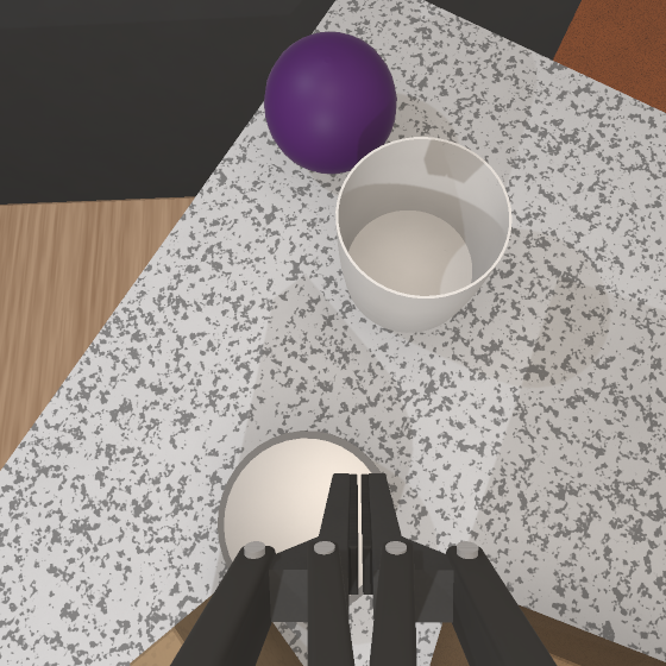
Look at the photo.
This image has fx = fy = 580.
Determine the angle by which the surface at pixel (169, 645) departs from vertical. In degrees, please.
90

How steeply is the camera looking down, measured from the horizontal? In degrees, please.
76

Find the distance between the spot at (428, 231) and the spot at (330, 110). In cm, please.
9.1

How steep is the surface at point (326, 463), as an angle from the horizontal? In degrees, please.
0

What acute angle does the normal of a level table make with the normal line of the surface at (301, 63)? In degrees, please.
23

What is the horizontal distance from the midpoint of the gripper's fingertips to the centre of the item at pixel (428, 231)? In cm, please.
12.5

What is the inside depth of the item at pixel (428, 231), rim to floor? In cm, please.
7.0

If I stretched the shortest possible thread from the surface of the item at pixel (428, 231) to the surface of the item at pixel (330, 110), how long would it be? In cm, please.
1.9

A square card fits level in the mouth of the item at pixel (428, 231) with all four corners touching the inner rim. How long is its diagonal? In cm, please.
7.8

